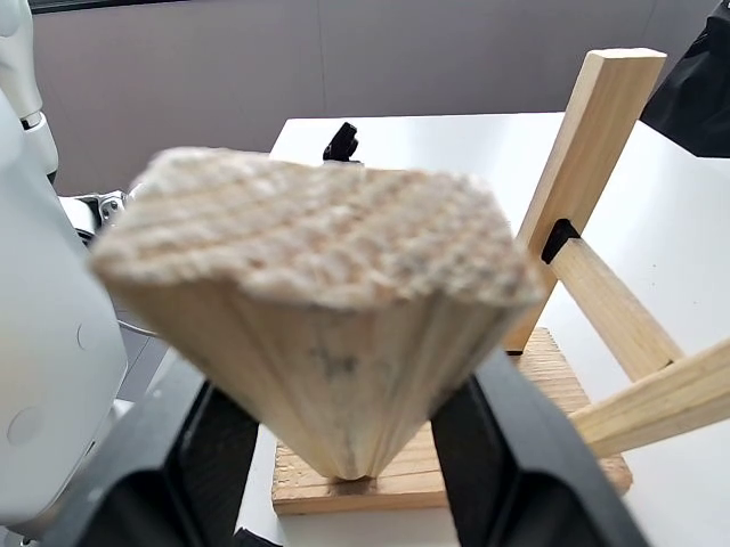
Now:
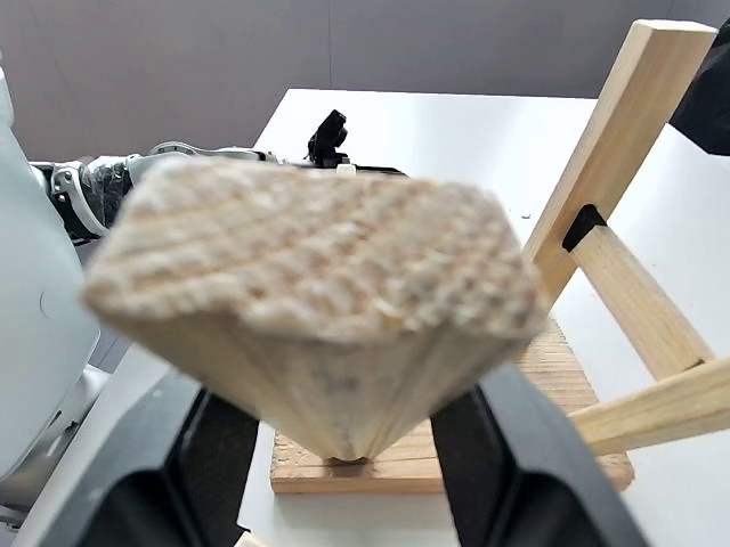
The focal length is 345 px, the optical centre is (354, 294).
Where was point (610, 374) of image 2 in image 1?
[608, 380]
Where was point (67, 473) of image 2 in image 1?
hidden
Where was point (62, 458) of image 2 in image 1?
hidden
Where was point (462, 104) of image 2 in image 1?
[451, 124]
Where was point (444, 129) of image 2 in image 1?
[435, 149]
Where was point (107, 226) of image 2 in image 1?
hidden
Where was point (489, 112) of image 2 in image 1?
[478, 130]
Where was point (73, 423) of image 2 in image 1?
hidden
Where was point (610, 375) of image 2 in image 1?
[608, 381]
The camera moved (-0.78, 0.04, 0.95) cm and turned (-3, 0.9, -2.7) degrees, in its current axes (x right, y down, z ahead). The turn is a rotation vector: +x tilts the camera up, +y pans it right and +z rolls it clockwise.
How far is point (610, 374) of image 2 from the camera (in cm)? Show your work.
Same point in image 1: (608, 380)
Lens distortion: small
With the camera's turn undone = (608, 380) rotated by (3, -0.9, 2.7) degrees = (593, 372)
Parallax in x = 593 − 610 = -17 px
Pixels from centre = 593 − 354 = 239 px
Depth = (focal length × move right − pixels from centre × move ahead) ÷ parallax = (345 × (-0.78) − 239 × 0.95) ÷ (-17) = (-269.1 − 227.05) ÷ (-17) = -496.15 ÷ (-17) = 29.2 cm
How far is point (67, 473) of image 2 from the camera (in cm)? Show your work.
Same point in image 1: hidden, so can't triangulate
Depth by eye ≈ 23.7 cm
